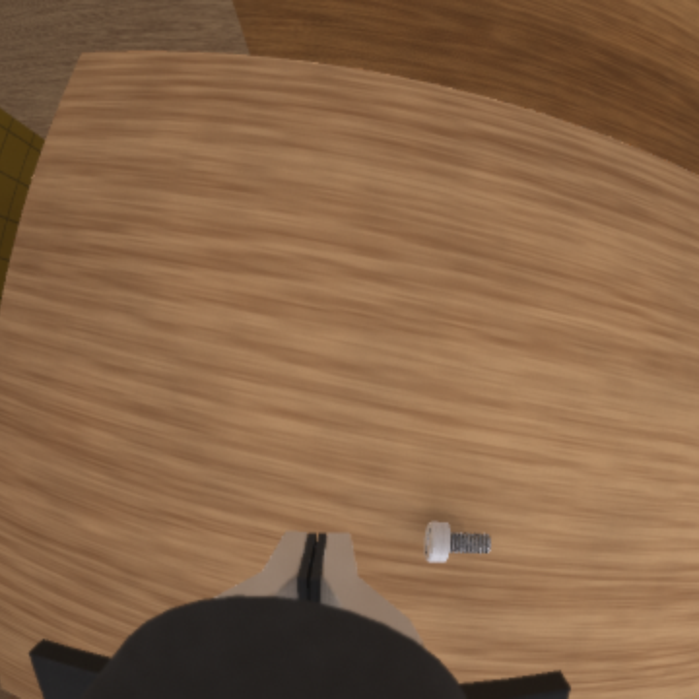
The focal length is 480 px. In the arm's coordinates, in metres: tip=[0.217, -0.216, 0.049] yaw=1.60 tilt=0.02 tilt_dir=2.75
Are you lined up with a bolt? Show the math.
Bolt: at (447, 540)
Spot straight below the gripper: (333, 461)
Offset right in the image ≈ 0.060 m
Offset up in the image ≈ -0.039 m
Image right, in the arm's axes = (cos(yaw), sin(yaw)) = (cos(1.60), sin(1.60)) = (-0.029, 1.000)
Image up, in the arm's axes = (-sin(yaw), cos(yaw)) = (-1.000, -0.029)
Move = offset right × image right + offset up × image up = 0.060 × (-0.029, 1.000) + (-0.039) × (-1.000, -0.029) = (0.037, 0.061) m
Target = tip + move = (0.217, -0.216) + (0.037, 0.061) = (0.254, -0.155) m
Distance to move = √(0.037² + 0.061²) = 0.071 m
Lined up (within 0.02 m)? 0.071 ≥ 0.02, so no
